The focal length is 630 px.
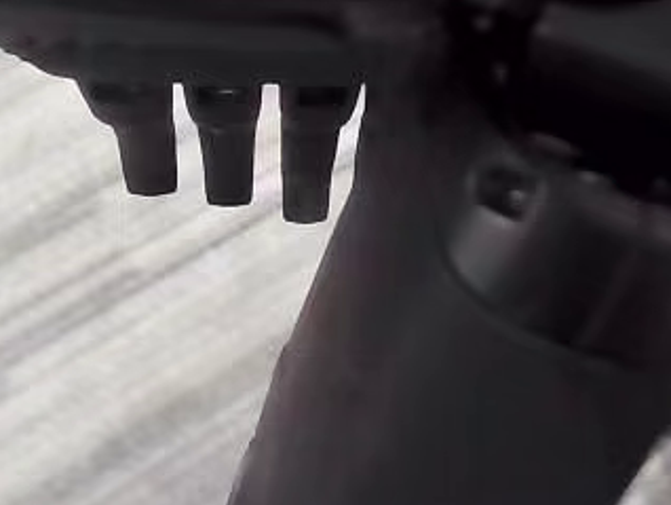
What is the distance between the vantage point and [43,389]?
0.57 m

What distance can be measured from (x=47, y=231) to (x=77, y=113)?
0.396 feet

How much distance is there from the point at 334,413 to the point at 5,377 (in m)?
0.58

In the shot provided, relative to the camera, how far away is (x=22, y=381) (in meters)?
0.57

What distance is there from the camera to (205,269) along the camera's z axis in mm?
591

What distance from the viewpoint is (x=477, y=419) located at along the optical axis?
0.07 meters

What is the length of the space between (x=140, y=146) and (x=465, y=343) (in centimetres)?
8.8

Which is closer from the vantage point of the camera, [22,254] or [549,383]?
[549,383]

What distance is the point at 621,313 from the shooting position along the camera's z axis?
0.06 m

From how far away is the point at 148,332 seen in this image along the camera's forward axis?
0.58m

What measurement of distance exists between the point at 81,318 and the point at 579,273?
1.925 feet

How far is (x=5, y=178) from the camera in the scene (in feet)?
1.96

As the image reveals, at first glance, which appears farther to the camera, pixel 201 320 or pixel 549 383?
pixel 201 320

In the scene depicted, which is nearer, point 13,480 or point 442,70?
point 442,70

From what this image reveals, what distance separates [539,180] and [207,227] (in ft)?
1.84

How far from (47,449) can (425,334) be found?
586mm

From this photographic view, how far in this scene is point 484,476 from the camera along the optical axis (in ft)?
0.23

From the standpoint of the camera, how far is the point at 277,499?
0.09m

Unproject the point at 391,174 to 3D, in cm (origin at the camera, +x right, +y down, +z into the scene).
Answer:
(0.6, -0.8, 6.7)

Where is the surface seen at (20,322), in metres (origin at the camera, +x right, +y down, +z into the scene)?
(-0.289, 0.064, 0.578)

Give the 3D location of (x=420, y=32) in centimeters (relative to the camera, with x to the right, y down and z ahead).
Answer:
(0.8, -2.1, 6.0)
